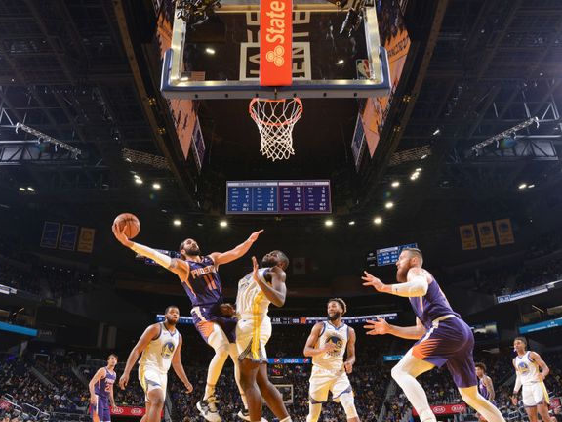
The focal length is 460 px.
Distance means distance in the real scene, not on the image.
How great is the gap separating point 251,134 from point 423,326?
1657cm

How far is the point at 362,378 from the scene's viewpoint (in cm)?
2784

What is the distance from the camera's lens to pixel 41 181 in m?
21.2

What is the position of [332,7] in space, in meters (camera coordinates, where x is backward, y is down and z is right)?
(-9.54, -4.19, 1.05)

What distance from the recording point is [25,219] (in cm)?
2700

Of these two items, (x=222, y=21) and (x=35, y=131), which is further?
(x=35, y=131)

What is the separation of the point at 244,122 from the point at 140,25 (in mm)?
9963

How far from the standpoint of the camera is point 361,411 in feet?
82.0

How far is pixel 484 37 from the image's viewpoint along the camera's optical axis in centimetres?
1192

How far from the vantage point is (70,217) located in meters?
27.1

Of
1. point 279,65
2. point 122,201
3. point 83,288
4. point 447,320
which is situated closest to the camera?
point 447,320

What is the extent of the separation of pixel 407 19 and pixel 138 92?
22.6ft

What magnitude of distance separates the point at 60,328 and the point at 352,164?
20.8 m

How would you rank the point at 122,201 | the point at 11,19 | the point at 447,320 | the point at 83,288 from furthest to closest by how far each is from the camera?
the point at 83,288
the point at 122,201
the point at 11,19
the point at 447,320

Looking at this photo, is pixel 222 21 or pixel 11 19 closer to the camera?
pixel 222 21

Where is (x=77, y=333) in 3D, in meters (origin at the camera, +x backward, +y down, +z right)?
(-29.12, 7.76, -12.90)

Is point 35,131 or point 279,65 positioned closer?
point 279,65

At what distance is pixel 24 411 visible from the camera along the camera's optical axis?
1981cm

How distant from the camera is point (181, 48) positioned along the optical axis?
294 inches

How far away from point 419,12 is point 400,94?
2204mm

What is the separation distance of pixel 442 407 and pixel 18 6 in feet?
74.1

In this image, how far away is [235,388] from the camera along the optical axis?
26792mm

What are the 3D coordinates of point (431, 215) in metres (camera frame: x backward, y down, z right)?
(-27.02, 0.26, 8.76)
